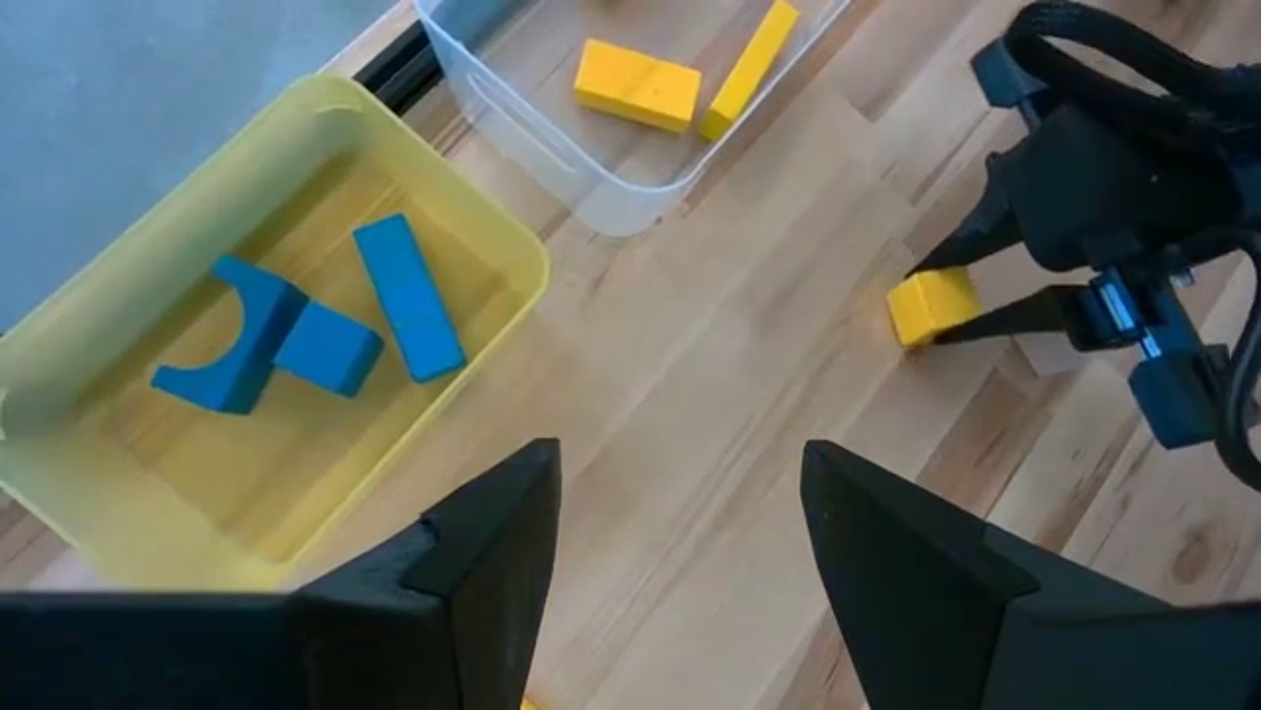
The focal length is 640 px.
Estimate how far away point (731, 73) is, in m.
0.32
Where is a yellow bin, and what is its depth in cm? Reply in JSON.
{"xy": [190, 494], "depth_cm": 27.6}
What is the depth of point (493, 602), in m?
0.07
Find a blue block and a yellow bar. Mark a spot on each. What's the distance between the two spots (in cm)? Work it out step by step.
Blue block: pixel (400, 277), depth ~ 28.5 cm
Yellow bar: pixel (637, 87), depth ~ 31.6 cm
Offset in the image plane ~ 14.4 cm
Depth offset = 31.6 - 28.5 = 3.1 cm
Straight-line distance = sqrt(offset in the image plane**2 + depth offset**2) = sqrt(14.4**2 + 3.1**2) = 14.7 cm
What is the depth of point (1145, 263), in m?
0.23
